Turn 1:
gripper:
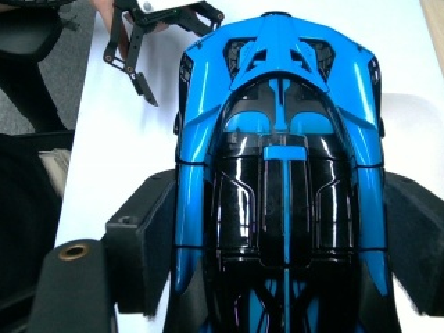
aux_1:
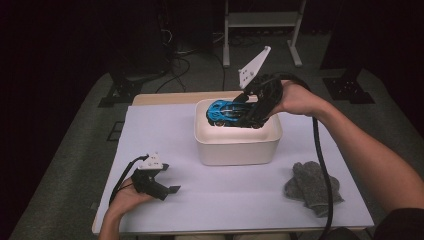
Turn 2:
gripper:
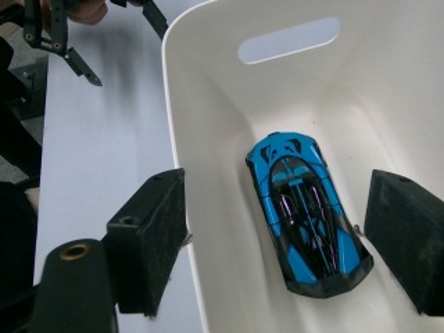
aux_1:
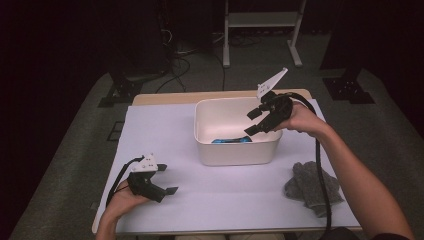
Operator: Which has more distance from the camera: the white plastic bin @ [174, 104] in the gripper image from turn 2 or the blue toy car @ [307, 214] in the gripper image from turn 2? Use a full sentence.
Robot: Between the blue toy car @ [307, 214] in the gripper image from turn 2 and the white plastic bin @ [174, 104] in the gripper image from turn 2, the object deeper in the scene is the blue toy car.
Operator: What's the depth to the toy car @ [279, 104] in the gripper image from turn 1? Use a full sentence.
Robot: The camera sees the toy car @ [279, 104] in the gripper image from turn 1 at a depth of 9 cm.
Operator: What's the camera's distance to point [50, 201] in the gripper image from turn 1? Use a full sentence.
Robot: Relative to the camera, point [50, 201] in the gripper image from turn 1 sits at a depth of 45 cm.
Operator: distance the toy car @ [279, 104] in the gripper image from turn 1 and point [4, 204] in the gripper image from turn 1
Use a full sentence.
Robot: The direct distance between the toy car @ [279, 104] in the gripper image from turn 1 and point [4, 204] in the gripper image from turn 1 works out to 45 cm.
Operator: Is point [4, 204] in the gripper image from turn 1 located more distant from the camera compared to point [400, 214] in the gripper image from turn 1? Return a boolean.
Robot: true
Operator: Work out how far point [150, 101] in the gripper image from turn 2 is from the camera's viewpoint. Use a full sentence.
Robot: Judging by eye, point [150, 101] in the gripper image from turn 2 is 37 cm from the camera.
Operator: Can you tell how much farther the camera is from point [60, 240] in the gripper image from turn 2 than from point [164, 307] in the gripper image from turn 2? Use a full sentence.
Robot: Taking point [164, 307] in the gripper image from turn 2 as the reference, point [60, 240] in the gripper image from turn 2 is farther away by 5 cm.
